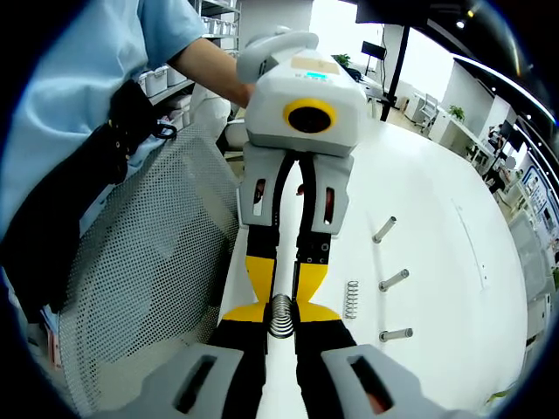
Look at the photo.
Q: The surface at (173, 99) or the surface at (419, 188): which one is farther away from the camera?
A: surface at (173, 99)
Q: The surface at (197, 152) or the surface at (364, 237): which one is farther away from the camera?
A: surface at (364, 237)
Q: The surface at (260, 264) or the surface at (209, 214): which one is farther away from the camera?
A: surface at (209, 214)
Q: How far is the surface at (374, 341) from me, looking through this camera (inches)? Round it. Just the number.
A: 7
